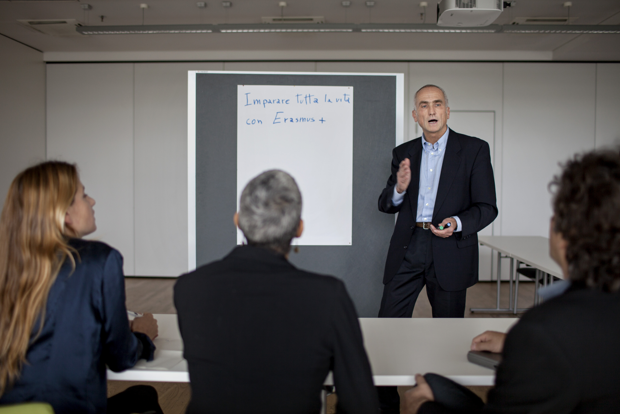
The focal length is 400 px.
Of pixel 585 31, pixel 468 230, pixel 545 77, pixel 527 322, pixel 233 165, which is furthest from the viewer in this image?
pixel 545 77

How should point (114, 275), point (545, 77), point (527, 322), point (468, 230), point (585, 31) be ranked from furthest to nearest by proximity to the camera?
point (545, 77)
point (585, 31)
point (468, 230)
point (114, 275)
point (527, 322)

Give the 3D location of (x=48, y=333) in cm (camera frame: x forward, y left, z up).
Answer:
(110, 72, -35)

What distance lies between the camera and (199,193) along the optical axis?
256 cm

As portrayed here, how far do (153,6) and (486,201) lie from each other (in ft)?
13.3

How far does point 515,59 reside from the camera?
18.3ft

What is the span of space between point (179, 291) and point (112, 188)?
5.61m

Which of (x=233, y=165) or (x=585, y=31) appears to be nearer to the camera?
(x=233, y=165)

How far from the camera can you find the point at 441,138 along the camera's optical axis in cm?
227

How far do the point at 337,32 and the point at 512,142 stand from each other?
9.54ft

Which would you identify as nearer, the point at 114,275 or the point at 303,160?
the point at 114,275

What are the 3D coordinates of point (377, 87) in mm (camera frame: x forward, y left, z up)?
(2558, -428, 757)

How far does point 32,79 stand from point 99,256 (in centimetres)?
584

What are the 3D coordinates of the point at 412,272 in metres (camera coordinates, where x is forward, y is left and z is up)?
(2.21, -0.56, -0.36)

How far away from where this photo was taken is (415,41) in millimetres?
5203

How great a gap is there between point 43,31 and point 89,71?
85 centimetres

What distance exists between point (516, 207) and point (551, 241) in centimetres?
541

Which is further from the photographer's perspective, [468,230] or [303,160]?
[303,160]

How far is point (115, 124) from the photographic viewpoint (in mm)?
5894

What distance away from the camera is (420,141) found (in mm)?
2355

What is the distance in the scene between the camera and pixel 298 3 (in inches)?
170

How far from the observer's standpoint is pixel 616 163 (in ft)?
2.68

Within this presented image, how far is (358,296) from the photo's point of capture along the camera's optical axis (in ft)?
8.58
